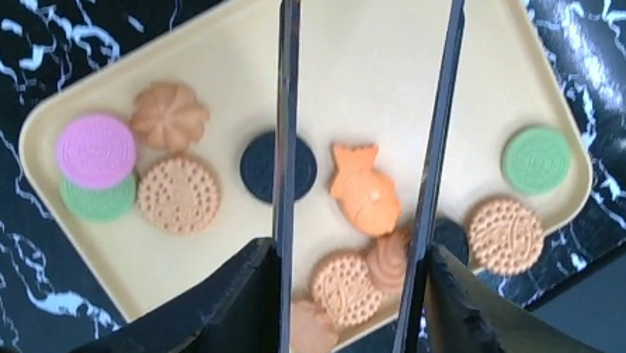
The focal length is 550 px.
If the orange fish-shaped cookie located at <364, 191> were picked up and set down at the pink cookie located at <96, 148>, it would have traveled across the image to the left.
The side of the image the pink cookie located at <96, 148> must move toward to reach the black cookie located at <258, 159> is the right.
